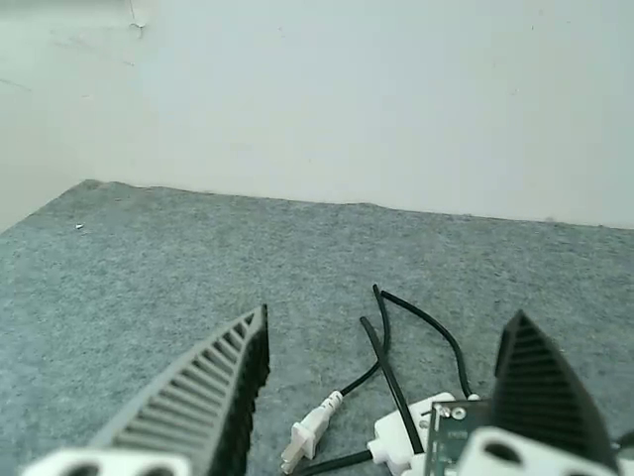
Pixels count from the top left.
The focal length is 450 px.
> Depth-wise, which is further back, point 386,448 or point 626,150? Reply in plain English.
I'd go with point 626,150.
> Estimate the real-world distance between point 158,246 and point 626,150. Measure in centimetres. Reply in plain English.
They're about 40.3 cm apart.
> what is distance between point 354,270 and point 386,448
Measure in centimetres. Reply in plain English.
I'd say 14.5 cm.
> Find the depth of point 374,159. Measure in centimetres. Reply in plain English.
Depth: 43.7 cm.
